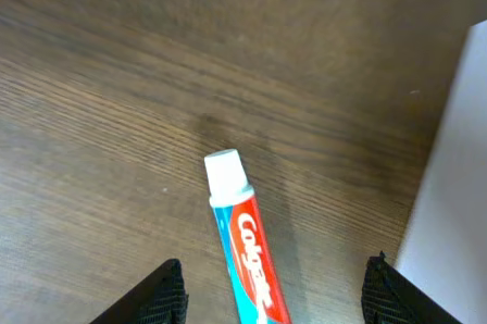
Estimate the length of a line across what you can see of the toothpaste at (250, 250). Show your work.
True span: about 1.9 cm
Endpoints: (226, 258), (267, 246)
Span in pixels = sqrt((267 - 226)^2 + (258 - 246)^2) = 43 px
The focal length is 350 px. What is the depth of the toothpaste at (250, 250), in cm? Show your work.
Depth = focal length * true span / span in pixels = 350 * 1.9 / 43 = 15.5 cm
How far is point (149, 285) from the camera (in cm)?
7.7
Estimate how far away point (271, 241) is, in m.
0.186
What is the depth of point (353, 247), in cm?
19.3
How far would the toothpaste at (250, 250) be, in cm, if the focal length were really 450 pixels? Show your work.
Depth = focal length * true span / span in pixels = 450 * 1.9 / 43 = 19.9 cm
